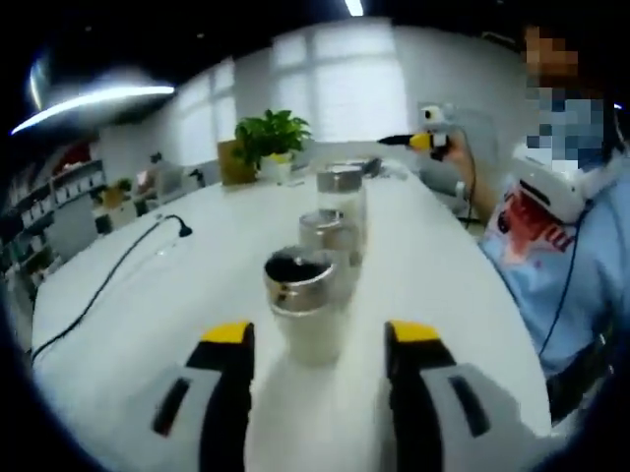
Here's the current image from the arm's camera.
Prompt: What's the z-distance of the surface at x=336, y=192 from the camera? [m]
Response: Close to 0.232 m.

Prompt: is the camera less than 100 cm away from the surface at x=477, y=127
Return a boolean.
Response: False

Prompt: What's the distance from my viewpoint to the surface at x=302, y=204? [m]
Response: Roughly 0.561 m.

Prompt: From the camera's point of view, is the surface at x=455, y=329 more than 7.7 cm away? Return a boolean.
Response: True

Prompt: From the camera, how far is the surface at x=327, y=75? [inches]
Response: It's 78.8 in away.

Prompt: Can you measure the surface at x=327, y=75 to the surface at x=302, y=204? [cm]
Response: ~237.9 cm

